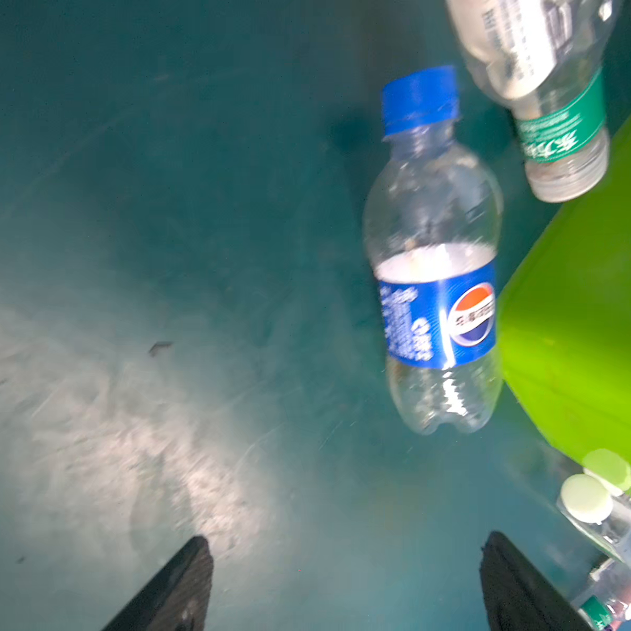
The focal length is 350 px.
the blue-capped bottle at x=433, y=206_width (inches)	2.3
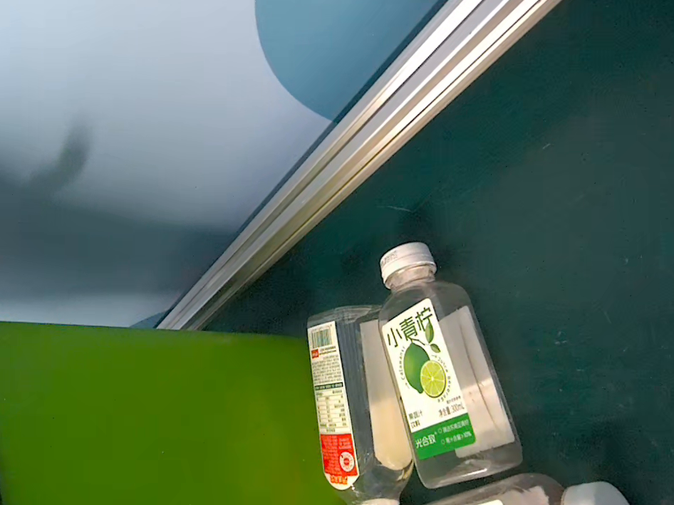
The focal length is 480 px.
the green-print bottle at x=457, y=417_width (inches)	2.7
